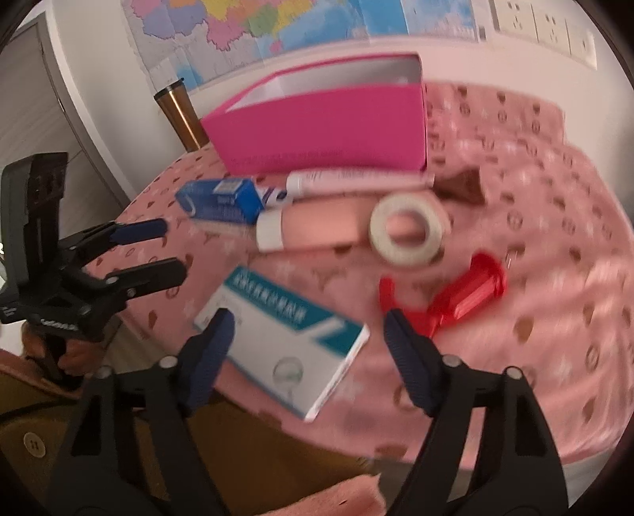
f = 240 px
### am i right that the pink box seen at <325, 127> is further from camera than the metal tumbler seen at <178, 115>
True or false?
False

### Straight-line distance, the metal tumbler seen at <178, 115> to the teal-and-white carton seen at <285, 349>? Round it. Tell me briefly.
Estimated: 59 centimetres.

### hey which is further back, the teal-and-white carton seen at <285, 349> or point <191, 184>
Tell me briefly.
point <191, 184>

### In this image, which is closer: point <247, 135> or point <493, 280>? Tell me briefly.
Point <493, 280> is closer to the camera.

